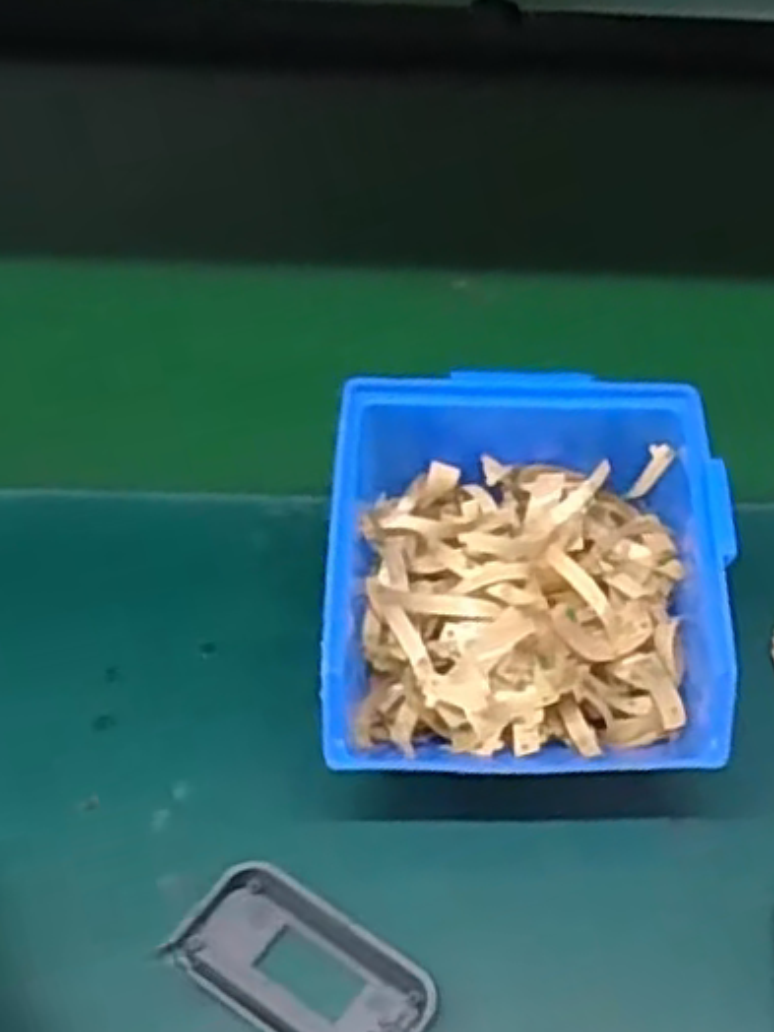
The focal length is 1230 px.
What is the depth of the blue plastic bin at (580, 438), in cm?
40.8
